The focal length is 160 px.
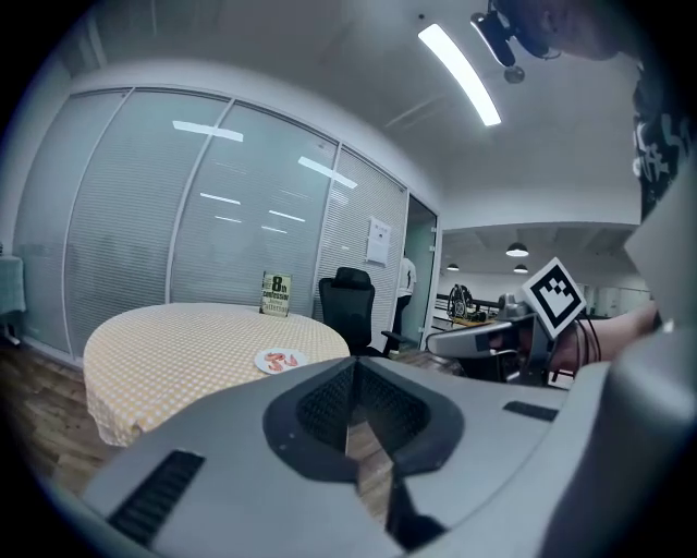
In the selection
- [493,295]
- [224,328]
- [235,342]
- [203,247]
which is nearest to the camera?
[235,342]

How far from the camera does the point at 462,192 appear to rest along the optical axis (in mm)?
2340

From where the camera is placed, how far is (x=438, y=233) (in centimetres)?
257.2

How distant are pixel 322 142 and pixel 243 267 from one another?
4.438 feet

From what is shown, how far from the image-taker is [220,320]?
2.051ft

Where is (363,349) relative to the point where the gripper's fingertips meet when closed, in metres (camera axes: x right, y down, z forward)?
(0.092, 0.534, 1.196)

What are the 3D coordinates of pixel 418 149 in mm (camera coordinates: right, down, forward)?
(1093, -2095, 2154)

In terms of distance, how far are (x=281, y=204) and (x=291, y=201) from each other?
87mm

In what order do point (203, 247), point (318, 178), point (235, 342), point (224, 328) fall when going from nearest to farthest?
point (235, 342) < point (224, 328) < point (203, 247) < point (318, 178)

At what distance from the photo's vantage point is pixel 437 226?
2.564 meters

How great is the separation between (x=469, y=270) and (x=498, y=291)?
84.7 cm

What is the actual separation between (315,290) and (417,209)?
216.5 cm

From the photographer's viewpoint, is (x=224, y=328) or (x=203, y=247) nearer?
(x=224, y=328)

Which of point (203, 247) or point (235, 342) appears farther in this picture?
point (203, 247)

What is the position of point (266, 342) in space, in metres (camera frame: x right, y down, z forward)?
(-0.309, 0.233, 0.539)

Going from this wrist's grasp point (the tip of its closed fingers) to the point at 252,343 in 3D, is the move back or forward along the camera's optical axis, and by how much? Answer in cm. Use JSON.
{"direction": "forward", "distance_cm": 39.2}

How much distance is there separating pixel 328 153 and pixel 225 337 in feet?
5.495

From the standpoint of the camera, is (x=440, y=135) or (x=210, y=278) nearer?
(x=210, y=278)

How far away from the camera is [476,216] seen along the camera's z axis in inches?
84.21

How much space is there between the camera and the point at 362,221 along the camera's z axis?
1637 mm

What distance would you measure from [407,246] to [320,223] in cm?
184.5

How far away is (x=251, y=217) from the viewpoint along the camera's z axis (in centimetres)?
105.0

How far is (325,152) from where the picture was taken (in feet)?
4.363

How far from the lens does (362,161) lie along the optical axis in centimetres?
158.1

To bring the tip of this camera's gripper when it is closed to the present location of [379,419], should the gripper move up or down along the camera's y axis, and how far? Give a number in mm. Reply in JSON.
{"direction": "down", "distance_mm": 27}

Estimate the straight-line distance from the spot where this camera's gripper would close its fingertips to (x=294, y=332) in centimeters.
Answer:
67.0

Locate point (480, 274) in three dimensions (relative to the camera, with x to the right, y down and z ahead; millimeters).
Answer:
(3121, -116, 3370)
